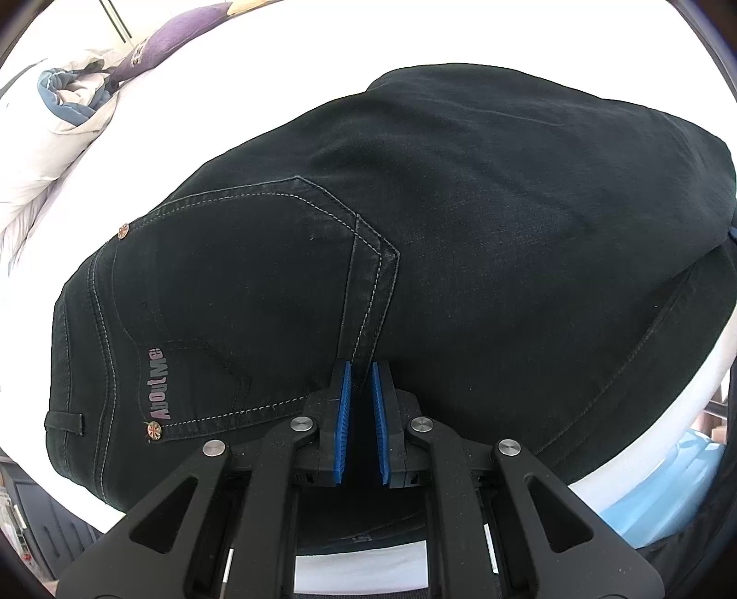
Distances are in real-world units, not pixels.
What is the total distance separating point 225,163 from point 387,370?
0.160 meters

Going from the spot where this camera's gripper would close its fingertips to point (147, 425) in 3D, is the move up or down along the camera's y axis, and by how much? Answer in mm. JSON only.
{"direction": "down", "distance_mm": 46}

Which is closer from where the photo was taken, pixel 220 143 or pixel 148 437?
pixel 148 437

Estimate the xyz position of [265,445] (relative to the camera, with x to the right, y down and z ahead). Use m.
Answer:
(-0.029, 0.041, 0.072)

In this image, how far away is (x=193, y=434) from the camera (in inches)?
5.18

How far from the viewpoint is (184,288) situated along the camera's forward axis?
145 mm

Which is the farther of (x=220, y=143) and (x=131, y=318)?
(x=220, y=143)

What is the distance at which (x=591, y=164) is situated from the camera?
118 mm

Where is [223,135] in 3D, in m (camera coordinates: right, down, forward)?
(-0.144, -0.169, 0.232)

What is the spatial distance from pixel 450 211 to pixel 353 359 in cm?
7.9

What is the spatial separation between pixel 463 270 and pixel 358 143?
88mm

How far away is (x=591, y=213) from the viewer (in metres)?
0.113

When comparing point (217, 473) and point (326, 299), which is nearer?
point (217, 473)

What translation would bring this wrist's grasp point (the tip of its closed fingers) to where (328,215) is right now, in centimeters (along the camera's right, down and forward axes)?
(-1.8, -7.7, 0.4)

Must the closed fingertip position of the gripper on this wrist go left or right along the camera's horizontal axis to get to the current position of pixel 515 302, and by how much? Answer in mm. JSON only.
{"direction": "right", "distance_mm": 63}

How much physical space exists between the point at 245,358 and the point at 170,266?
7.8cm

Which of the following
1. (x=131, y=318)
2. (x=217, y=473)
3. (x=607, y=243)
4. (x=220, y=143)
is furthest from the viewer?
(x=220, y=143)

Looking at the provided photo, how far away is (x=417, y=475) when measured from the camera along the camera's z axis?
0.223 ft

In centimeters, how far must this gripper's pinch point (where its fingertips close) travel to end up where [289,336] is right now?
4.0

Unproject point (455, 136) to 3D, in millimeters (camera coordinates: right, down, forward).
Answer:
(48, -90, 132)

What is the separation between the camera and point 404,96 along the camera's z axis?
14.3 centimetres

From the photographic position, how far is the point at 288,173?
148mm

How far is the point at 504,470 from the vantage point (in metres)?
0.061

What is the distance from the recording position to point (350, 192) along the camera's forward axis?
136 mm

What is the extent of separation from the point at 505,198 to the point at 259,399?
15.4 cm

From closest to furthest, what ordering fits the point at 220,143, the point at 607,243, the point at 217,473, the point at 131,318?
the point at 217,473 < the point at 607,243 < the point at 131,318 < the point at 220,143
